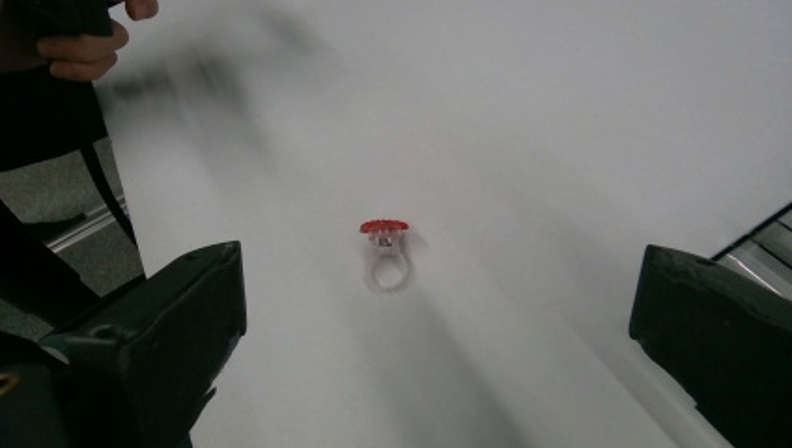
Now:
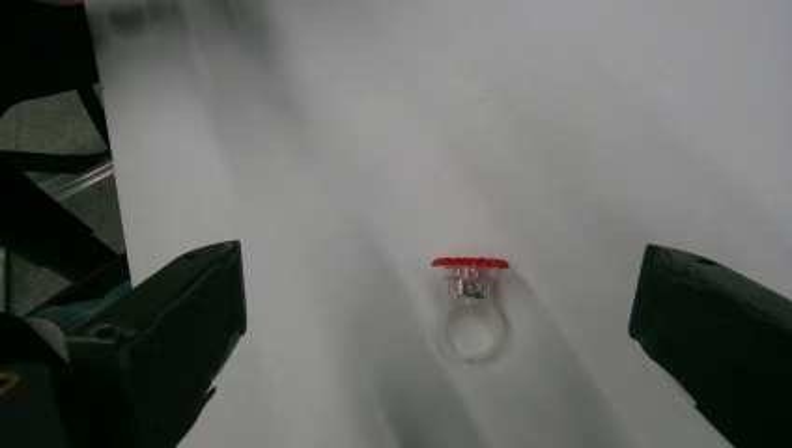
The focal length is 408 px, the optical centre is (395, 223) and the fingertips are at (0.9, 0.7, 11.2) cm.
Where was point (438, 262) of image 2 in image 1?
[362, 227]
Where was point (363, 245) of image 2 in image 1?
[315, 227]
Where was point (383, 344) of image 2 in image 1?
[331, 287]
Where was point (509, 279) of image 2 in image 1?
[410, 235]
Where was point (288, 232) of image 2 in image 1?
[262, 228]
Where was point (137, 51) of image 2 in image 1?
[137, 112]
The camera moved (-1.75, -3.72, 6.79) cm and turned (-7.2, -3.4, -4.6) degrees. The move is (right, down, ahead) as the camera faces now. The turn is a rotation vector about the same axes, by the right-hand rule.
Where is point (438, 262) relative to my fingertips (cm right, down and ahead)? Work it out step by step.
In image 1: (362, 227)
Lens distortion: small
With the camera's turn undone = (362, 227) rotated by (7.2, 3.4, 4.6) degrees = (388, 174)
Disparity in y = 174 − 262 = -88 px
Pixels from centre = 174 − 223 = -49 px
Depth = (focal length × move down − pixels from centre × move ahead) ÷ disparity = (408 × (-3.72) − (-49) × 6.79) ÷ (-88) = (-1517.76 − (-332.71)) ÷ (-88) = -1185.05 ÷ (-88) = 13.5 cm
Right of the camera = (x − centre x) × depth ÷ focal length = (438 − 395) × 13.5 ÷ 408 = 1.4 cm
Down from the camera = (y − centre y) × depth ÷ focal length = (262 − 223) × 13.5 ÷ 408 = 1.3 cm
Offset = (right, down, depth) − fingertips = (1.4, 1.3, 13.5) − (0.9, 0.7, 11.2) = (0.5, 0.6, 2.3) cm
Between the fingers? no
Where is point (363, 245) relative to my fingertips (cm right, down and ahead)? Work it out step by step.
In image 1: (315, 227)
Lens distortion: small
With the camera's turn undone = (315, 227) rotated by (7.2, 3.4, 4.6) degrees = (341, 170)
Disparity in y = 170 − 245 = -75 px
Pixels from centre = 170 − 223 = -53 px
Depth = (focal length × move down − pixels from centre × move ahead) ÷ disparity = (408 × (-3.72) − (-53) × 6.79) ÷ (-75) = (-1517.76 − (-359.87)) ÷ (-75) = -1157.89 ÷ (-75) = 15.4 cm
Right of the camera = (x − centre x) × depth ÷ focal length = (363 − 395) × 15.4 ÷ 408 = -1.2 cm
Down from the camera = (y − centre y) × depth ÷ focal length = (245 − 223) × 15.4 ÷ 408 = 0.8 cm
Offset = (right, down, depth) − fingertips = (-1.2, 0.8, 15.4) − (0.9, 0.7, 11.2) = (-2.1, 0.1, 4.2) cm
Between the fingers? no
